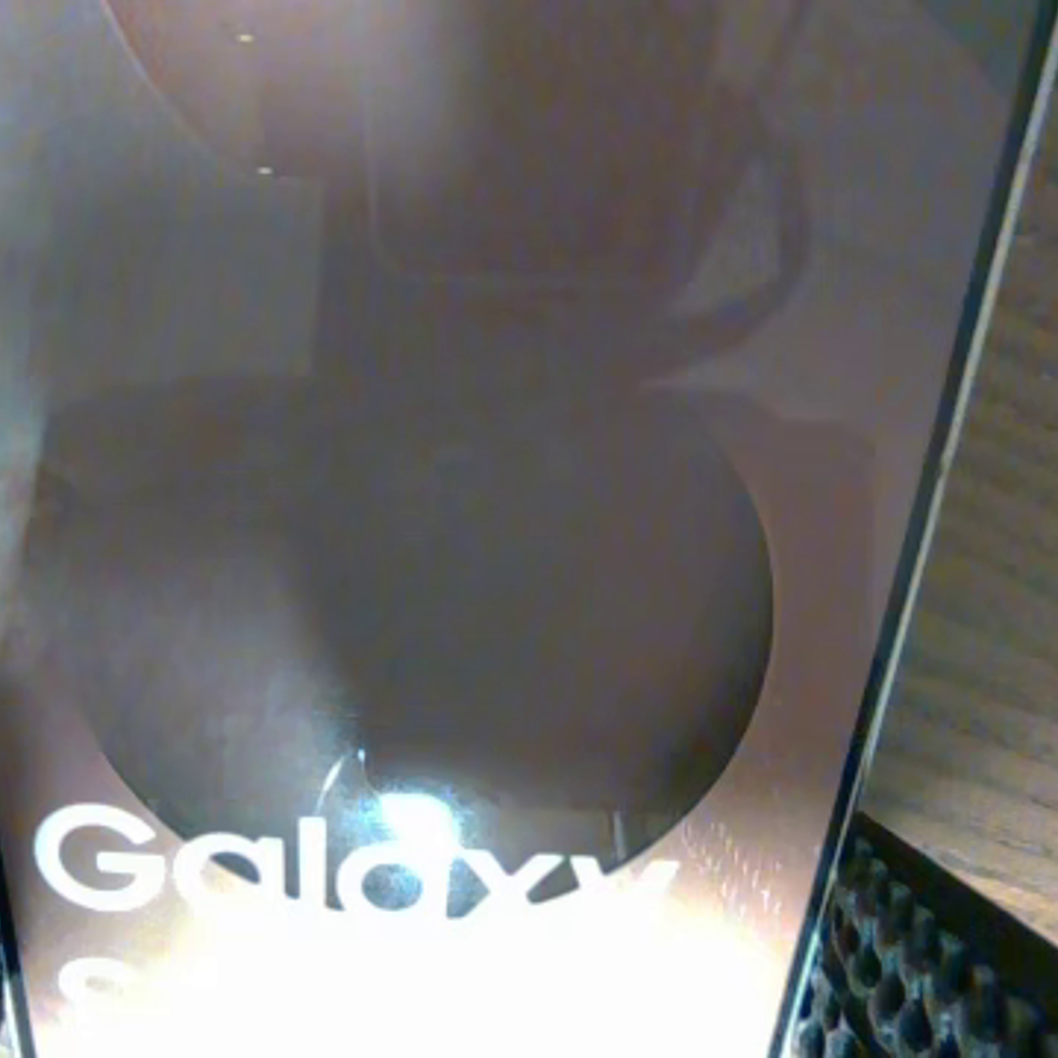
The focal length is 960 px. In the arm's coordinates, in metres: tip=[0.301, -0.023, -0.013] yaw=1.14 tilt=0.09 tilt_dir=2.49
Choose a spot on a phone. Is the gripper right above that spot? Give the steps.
Phone: at (442, 307)
Going straight down, the gripper lands at: (402, 867)
Gap right in the picture ≈ 0.003 m
Gap up in the picture ≈ 0.056 m
Picture right, in the arm's axes = (cos(yaw), sin(yaw)) = (cos(1.14), sin(1.14)) = (0.418, 0.909)
Picture up, in the arm's axes = (-sin(yaw), cos(yaw)) = (-0.909, 0.418)
Move = gap right * picture right + gap up * picture up = 0.003 * (0.418, 0.909) + 0.056 * (-0.909, 0.418) = (-0.050, 0.026) m
Target = tip + move = (0.301, -0.023) + (-0.050, 0.026) = (0.251, 0.003) m
Length of the move = sqrt((-0.050)^2 + 0.026^2) = 0.056 m
Lined up (within 0.02 m)? 0.056 >= 0.02, so no
